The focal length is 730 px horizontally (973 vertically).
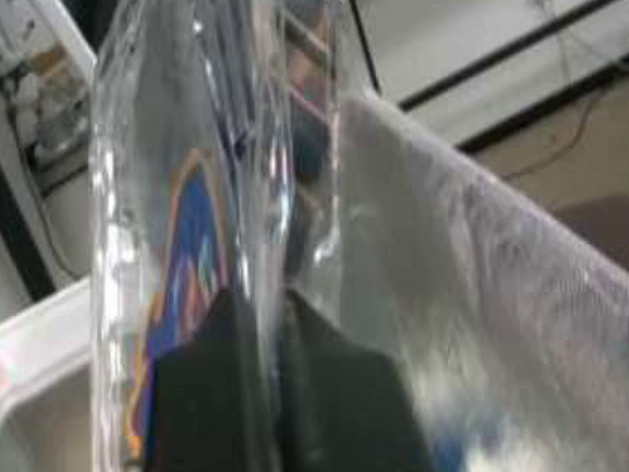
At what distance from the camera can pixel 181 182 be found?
0.530 feet

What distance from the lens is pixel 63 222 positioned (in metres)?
1.650

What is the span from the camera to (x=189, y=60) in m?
0.164

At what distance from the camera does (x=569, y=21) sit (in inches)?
108.24

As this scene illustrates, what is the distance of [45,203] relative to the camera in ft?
5.292

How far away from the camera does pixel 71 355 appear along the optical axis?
0.333 metres

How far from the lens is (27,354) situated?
1.085 feet

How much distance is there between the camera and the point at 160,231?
16.4 cm

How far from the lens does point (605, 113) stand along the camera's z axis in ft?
8.793
